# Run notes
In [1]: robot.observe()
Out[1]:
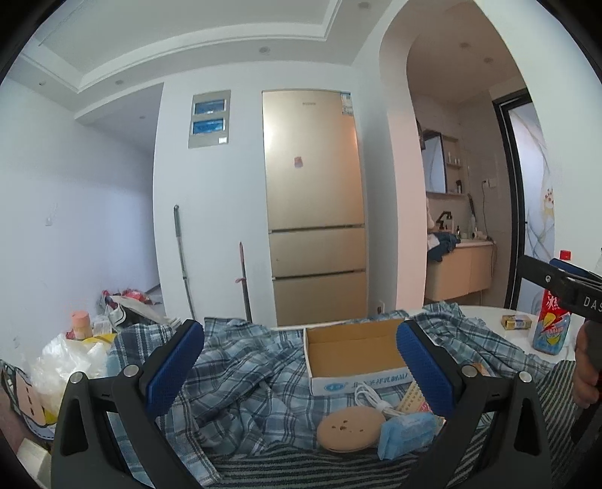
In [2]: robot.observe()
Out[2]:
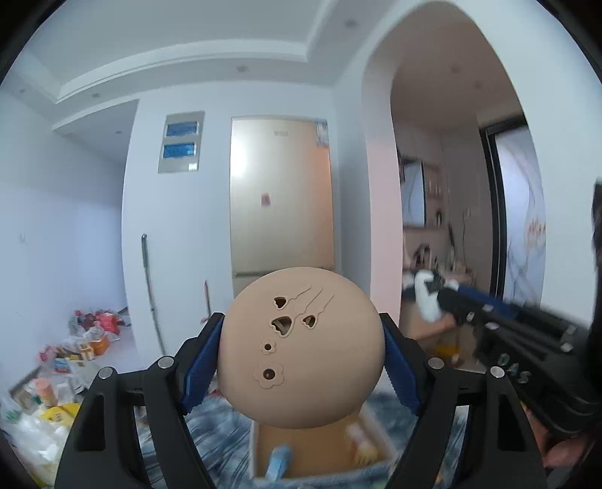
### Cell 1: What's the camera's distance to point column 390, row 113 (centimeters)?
124.5 centimeters

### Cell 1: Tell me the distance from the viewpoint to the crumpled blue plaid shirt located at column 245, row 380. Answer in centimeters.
32.3 centimeters

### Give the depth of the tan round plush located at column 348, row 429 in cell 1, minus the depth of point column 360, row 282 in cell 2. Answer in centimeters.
-125.9 centimeters

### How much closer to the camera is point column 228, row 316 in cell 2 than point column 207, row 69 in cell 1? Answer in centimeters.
132.5 centimeters

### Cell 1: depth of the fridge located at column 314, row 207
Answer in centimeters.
119.2 centimeters

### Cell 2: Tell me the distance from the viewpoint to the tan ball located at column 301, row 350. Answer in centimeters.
9.2 centimeters

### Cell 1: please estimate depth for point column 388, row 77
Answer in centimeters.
119.8 centimeters

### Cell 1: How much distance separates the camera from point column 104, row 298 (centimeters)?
198.4 centimeters

